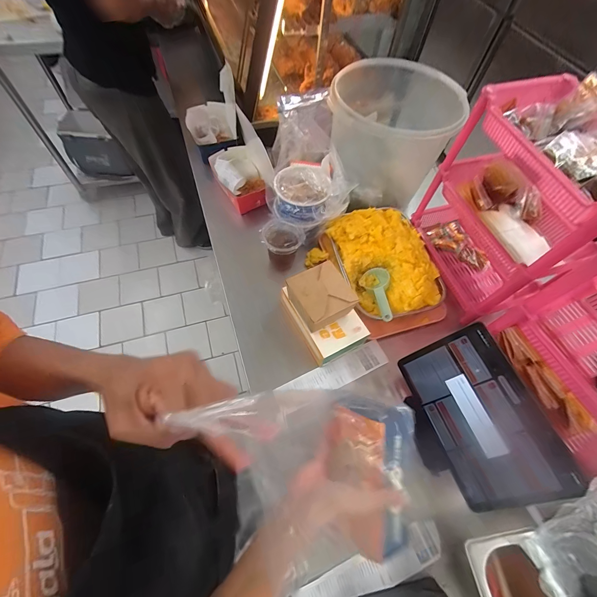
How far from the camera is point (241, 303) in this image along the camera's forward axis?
110.1cm

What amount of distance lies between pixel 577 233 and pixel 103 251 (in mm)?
1781

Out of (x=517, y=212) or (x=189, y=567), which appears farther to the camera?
(x=517, y=212)

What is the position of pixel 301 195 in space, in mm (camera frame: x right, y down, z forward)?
(7, -221, 638)

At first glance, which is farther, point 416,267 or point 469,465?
point 416,267

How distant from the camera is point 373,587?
442mm

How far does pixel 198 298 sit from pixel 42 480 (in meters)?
1.30

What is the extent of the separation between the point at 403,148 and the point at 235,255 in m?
0.60

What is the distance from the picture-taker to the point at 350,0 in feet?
2.21

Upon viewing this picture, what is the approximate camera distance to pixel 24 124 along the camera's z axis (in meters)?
1.41

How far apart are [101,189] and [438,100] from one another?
1686 millimetres

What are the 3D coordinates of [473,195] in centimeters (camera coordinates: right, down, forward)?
(36.6, -21.6, 62.1)

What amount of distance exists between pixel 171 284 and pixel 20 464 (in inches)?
53.83

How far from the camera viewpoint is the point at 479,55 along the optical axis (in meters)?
1.47

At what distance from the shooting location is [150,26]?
101.5 cm

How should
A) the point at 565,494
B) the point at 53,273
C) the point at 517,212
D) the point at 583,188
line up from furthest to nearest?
1. the point at 53,273
2. the point at 517,212
3. the point at 583,188
4. the point at 565,494

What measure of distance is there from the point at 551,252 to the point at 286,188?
480 mm

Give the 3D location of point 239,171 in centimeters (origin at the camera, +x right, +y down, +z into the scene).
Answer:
(-15.1, -32.4, 75.4)

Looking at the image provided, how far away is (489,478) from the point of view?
17.75 inches

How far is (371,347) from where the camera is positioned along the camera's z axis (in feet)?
2.06

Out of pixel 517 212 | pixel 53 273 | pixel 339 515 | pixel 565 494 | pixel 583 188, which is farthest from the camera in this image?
pixel 53 273

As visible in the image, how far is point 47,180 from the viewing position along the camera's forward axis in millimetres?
1586

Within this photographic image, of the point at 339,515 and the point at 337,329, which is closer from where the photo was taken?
the point at 339,515
